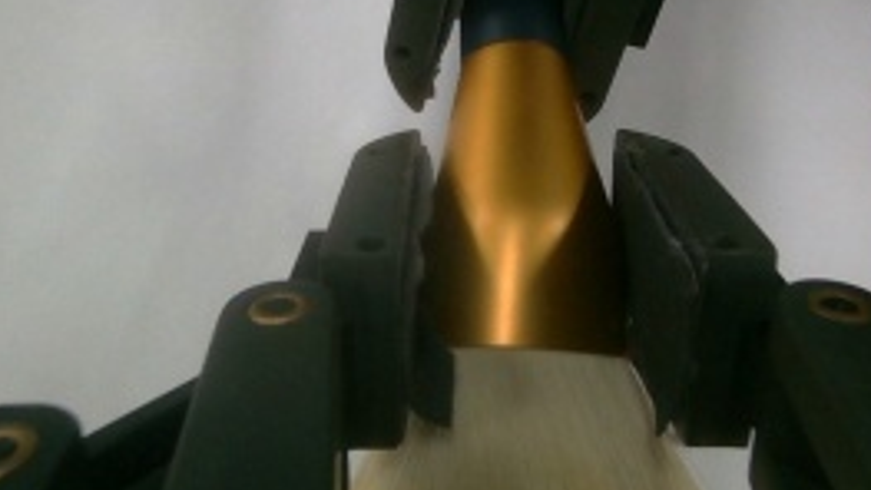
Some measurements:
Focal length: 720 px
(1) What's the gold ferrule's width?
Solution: 2.0 cm
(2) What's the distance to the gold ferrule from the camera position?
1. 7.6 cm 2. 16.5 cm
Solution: 1. 7.6 cm
